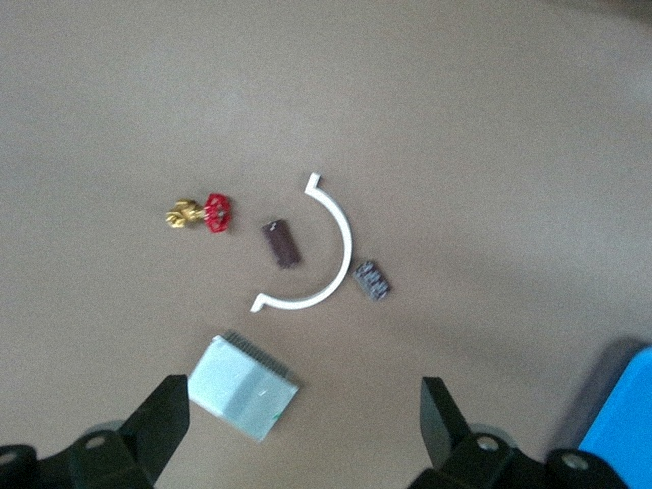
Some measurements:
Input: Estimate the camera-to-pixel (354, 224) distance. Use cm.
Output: Approximately 51.9 centimeters
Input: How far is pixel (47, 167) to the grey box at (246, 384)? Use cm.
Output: Approximately 40.9 centimeters
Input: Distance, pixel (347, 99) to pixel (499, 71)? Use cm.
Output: Approximately 18.5 centimeters
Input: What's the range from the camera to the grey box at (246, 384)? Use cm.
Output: Approximately 52.5 centimeters
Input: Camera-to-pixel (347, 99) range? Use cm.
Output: Approximately 49.5 centimeters
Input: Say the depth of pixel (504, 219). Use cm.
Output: Approximately 49.9 centimeters
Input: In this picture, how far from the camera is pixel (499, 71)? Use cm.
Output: Approximately 47.3 centimeters
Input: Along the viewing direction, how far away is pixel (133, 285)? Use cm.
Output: Approximately 56.1 centimeters
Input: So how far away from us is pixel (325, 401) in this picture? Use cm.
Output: Approximately 56.0 centimeters
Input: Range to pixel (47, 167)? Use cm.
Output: Approximately 54.7 centimeters
